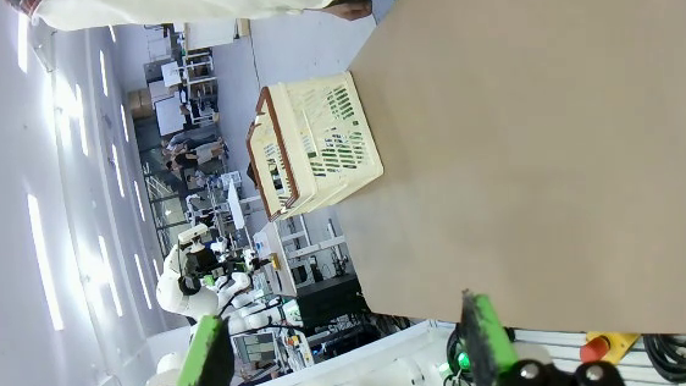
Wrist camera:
From the image, the width of the basket seen at (x=311, y=148) is estimated at 284 mm.
As far as I can tell, the basket seen at (x=311, y=148) is 910 mm from the camera.
